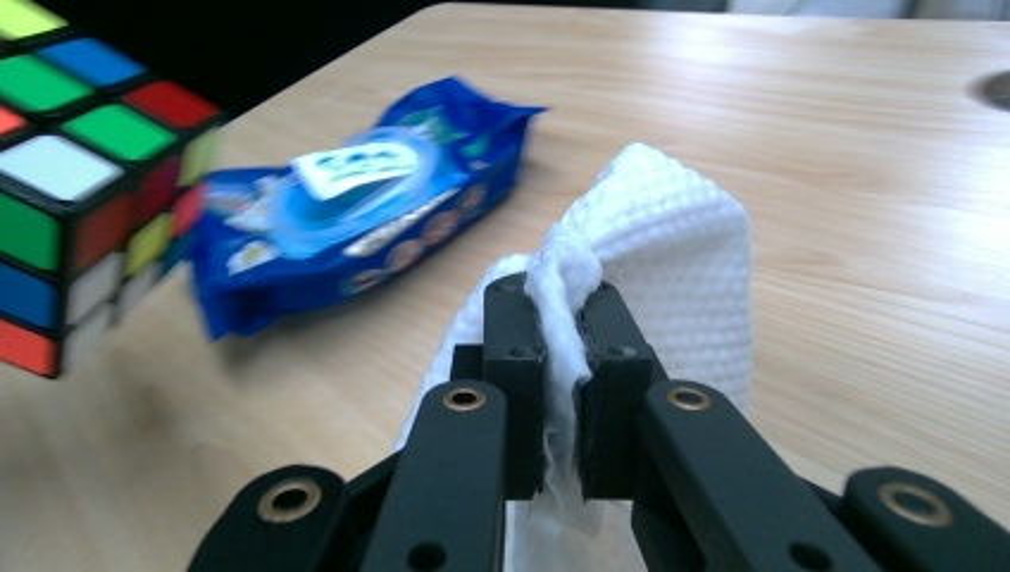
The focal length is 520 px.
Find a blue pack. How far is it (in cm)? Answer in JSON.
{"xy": [318, 225], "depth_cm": 26.8}
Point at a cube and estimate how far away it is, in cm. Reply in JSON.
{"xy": [117, 113], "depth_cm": 12.5}
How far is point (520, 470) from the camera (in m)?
0.077
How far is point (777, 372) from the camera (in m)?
0.191
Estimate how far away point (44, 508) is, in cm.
22.4
